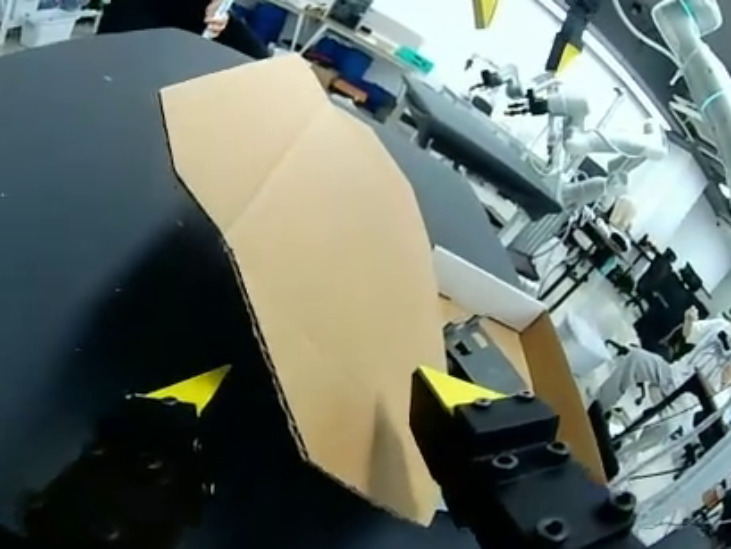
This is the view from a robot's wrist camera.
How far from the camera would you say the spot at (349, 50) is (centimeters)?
roughly 388.1 cm
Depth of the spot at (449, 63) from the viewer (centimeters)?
roughly 415.6 cm
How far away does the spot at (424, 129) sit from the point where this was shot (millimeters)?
roughly 1319 mm
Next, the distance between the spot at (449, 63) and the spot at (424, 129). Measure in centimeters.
roughly 363.4 cm
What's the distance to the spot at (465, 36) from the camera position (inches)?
roughly 155.0 in
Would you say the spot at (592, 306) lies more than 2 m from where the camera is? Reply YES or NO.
YES
